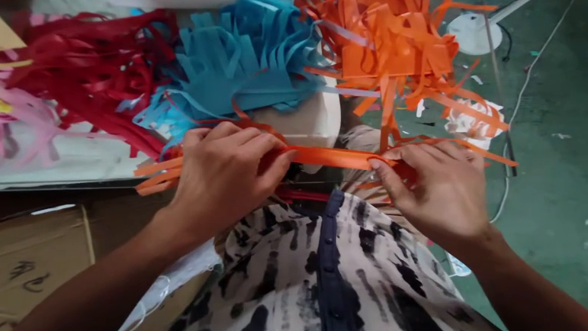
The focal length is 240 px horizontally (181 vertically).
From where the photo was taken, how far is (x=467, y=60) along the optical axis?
1.093 m

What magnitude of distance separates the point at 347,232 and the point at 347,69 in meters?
0.355

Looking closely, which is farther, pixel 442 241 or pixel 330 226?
pixel 330 226

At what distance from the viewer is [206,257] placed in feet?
2.823

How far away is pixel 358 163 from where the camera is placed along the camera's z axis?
274 millimetres

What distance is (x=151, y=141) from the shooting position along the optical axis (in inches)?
10.58

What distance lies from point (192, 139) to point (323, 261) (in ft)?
0.905

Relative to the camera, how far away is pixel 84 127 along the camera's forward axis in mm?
268

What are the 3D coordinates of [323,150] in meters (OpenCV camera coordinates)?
(0.033, -0.023, 0.268)

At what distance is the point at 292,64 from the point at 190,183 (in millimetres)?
201

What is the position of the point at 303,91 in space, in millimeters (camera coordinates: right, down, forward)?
(11, -117, 275)

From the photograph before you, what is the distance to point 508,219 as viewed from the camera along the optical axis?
3.934 feet

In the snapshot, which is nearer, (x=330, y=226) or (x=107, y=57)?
(x=107, y=57)

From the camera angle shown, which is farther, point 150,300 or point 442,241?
point 150,300

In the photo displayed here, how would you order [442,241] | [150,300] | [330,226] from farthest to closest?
[150,300], [330,226], [442,241]

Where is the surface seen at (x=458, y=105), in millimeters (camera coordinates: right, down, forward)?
(193, -93, 265)

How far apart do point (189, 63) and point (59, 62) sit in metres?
0.116

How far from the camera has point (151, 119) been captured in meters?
0.254

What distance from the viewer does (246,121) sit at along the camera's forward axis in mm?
263

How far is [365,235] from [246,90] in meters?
0.377

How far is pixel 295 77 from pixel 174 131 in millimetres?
162

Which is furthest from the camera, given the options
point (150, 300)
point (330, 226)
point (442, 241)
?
point (150, 300)

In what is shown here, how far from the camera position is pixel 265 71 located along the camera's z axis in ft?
0.857
